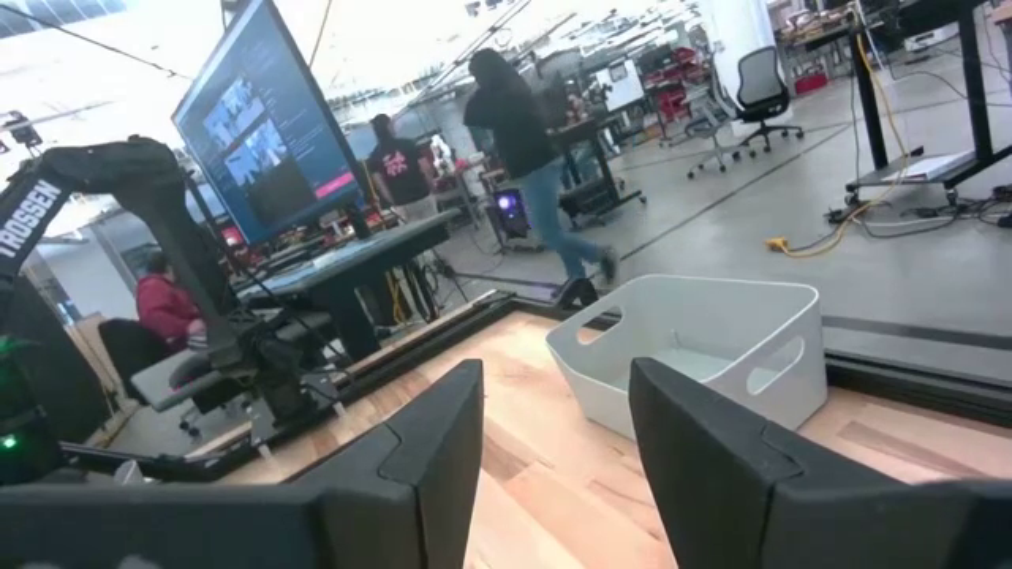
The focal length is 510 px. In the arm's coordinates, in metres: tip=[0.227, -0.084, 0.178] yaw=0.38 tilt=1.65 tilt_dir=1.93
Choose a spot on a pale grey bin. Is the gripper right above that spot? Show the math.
Pale grey bin: pixel (696, 356)
Where the gripper would land: below the picture
Gap right in the picture ~ 0.109 m
Gap up in the picture ~ 0.351 m
Picture right, in the arm's axes = (cos(yaw), sin(yaw)) = (cos(0.38), sin(0.38)) = (0.929, 0.371)
Picture up, in the arm's axes = (-sin(yaw), cos(yaw)) = (-0.371, 0.929)
Move = gap right * picture right + gap up * picture up = 0.109 * (0.929, 0.371) + 0.351 * (-0.371, 0.929) = (-0.029, 0.367) m
Goal = tip + move = (0.227, -0.084) + (-0.029, 0.367) = (0.198, 0.283) m
Length of the move = sqrt((-0.029)**2 + 0.367**2) = 0.368 m
Lined up (within 0.02 m)? 0.368 >= 0.02, so no
